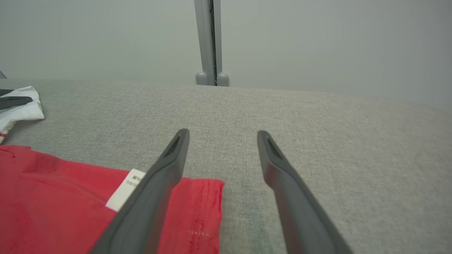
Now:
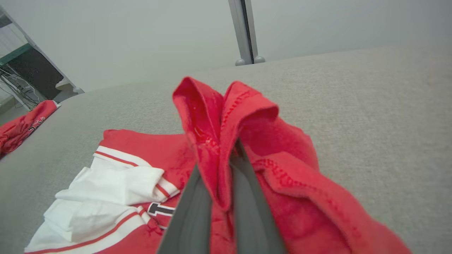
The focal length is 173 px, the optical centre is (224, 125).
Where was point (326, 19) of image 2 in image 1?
[298, 47]
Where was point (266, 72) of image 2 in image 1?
[217, 104]
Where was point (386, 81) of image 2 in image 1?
[368, 154]
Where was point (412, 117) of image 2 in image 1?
[405, 229]
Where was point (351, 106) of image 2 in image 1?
[324, 194]
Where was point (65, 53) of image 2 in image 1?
out of view
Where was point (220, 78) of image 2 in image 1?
[153, 101]
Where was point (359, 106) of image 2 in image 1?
[335, 197]
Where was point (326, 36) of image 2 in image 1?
[295, 66]
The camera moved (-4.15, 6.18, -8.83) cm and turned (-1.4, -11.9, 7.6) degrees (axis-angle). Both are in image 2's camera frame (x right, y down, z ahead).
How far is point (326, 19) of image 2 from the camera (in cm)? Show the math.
Match in image 1: (298, 47)
Lens distortion: small
With the camera's turn undone = (298, 47) rotated by (1.4, 11.9, -7.6) degrees = (333, 19)
Disparity in x = 333 - 326 = 7 px, too small to triangulate
Estimated depth: about 48.5 cm
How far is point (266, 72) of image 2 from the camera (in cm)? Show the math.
Match in image 1: (217, 104)
Lens distortion: small
With the camera's turn undone = (217, 104) rotated by (1.4, 11.9, -7.6) degrees = (250, 98)
Disparity in y = 98 - 72 = 26 px
Pixels from centre = 98 - 125 = -27 px
Depth = (focal length * move down - pixels from centre * move ahead) / disparity = (173 * 6.18 - (-27) * (-8.83)) / 26 = (1069.14 - 238.41) / 26 = 830.73 / 26 = 32.0 cm
